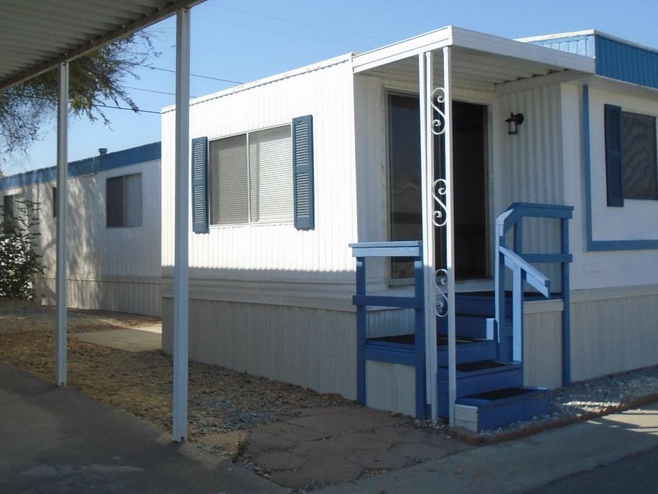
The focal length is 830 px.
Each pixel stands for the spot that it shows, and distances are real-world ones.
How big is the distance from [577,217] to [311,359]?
339 cm

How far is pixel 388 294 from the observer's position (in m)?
8.37

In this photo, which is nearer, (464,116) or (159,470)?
(159,470)

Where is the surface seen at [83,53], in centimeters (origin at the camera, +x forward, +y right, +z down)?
(771, -230, -182)

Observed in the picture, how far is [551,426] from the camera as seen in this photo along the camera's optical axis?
7.43 m

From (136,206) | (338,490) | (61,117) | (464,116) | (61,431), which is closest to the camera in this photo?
(338,490)

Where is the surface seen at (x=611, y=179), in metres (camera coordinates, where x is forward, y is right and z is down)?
(9.76, 3.34, -0.80)

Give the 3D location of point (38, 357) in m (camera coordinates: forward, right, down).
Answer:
(10.26, -3.59, 1.37)

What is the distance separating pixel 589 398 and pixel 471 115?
11.7 ft

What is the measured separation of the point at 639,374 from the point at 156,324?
8.80m

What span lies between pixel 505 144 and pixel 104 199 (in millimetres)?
11222

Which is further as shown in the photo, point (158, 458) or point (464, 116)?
point (464, 116)

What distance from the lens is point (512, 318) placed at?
8180mm

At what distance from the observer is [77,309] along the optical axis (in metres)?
19.3

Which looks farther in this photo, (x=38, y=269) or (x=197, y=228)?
(x=38, y=269)

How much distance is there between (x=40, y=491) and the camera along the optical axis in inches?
213

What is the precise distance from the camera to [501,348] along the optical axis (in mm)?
7936

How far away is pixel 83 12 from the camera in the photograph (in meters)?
6.67

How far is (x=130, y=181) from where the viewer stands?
17431mm

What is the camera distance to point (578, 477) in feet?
19.7

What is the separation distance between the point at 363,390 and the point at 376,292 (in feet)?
3.33

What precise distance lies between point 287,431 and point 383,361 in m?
1.25

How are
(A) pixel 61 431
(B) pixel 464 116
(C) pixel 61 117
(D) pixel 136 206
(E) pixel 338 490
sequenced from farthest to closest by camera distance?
(D) pixel 136 206, (B) pixel 464 116, (C) pixel 61 117, (A) pixel 61 431, (E) pixel 338 490
